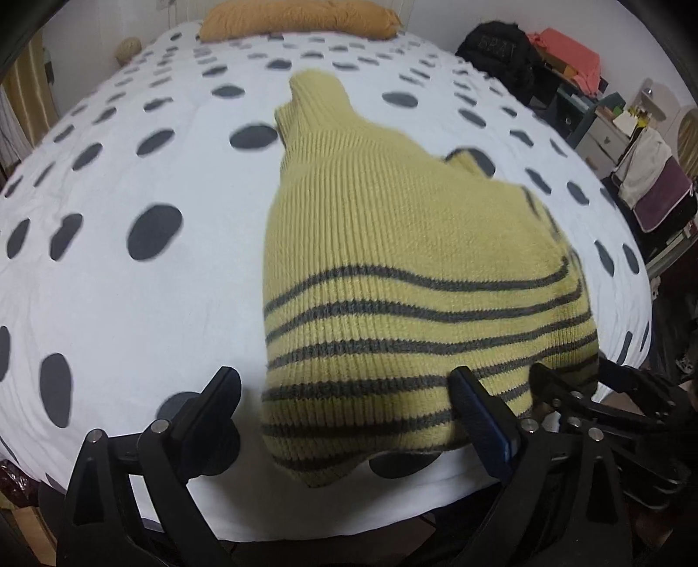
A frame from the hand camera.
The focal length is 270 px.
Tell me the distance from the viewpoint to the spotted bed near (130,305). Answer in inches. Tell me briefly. That's 5.9 inches.
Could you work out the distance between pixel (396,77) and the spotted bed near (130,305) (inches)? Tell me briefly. 24.1 inches
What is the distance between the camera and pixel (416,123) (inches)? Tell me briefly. Around 12.6 inches.
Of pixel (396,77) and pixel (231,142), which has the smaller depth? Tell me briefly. Pixel (231,142) is nearer the lens.
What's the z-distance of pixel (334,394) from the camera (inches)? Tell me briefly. About 3.7 inches from the camera.
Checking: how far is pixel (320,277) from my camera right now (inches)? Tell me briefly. Estimated at 4.7 inches.
